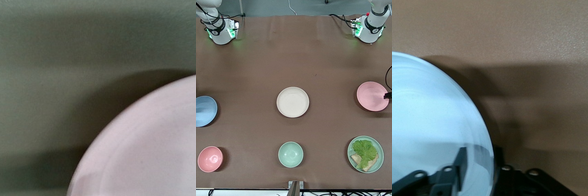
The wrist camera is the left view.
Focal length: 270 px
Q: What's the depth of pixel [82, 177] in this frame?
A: It's 17 centimeters away.
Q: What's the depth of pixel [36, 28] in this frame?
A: It's 15 centimeters away.
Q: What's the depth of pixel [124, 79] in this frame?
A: It's 17 centimeters away.
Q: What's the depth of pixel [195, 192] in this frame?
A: It's 20 centimeters away.
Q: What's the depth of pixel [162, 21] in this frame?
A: It's 17 centimeters away.
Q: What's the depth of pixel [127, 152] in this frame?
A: It's 18 centimeters away.
